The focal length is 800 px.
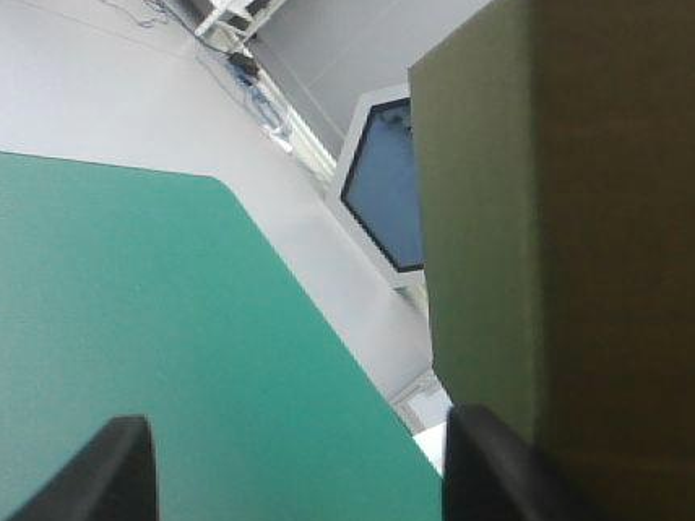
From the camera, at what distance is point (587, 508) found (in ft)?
0.291

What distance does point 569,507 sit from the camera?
8.8 centimetres

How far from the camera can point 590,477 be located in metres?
0.102

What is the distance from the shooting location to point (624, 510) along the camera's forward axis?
0.101 metres

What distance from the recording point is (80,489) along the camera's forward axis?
0.092 metres

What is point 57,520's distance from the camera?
0.085 metres
